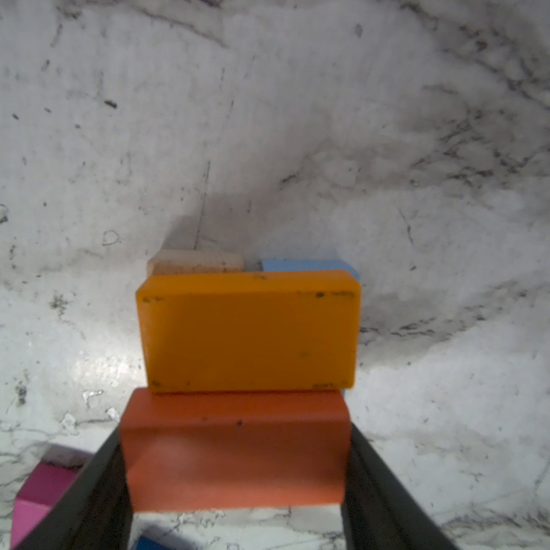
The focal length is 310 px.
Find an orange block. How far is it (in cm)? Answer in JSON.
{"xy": [214, 449], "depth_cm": 8.0}
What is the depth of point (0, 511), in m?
0.14
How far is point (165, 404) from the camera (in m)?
0.08
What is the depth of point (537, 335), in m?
0.11
